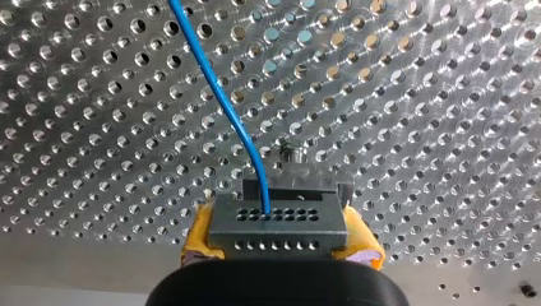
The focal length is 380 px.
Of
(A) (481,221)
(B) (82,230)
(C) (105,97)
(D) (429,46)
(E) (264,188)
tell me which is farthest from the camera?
(B) (82,230)

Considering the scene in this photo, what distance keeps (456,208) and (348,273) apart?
238mm

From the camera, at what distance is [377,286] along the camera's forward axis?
8.4 centimetres

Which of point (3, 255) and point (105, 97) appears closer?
point (105, 97)

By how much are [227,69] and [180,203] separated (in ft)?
0.377

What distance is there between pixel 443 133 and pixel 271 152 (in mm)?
118

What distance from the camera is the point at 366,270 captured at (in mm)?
88

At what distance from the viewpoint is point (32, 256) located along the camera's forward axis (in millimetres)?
336

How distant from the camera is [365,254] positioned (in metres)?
0.122

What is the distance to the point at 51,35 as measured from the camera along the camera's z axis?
23.8cm

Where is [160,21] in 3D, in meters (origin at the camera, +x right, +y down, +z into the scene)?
(-0.067, -0.086, 0.231)

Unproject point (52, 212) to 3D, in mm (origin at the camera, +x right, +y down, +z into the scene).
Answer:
(-176, 39, 310)

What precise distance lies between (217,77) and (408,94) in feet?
0.405

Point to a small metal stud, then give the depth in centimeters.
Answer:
[289, 152], 26.6 centimeters

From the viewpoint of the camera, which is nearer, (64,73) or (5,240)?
(64,73)

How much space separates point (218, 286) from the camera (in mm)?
83

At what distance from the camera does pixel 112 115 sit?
264 millimetres

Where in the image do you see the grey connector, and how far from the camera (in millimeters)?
[277, 223], 124 millimeters

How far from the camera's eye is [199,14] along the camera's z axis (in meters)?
0.228
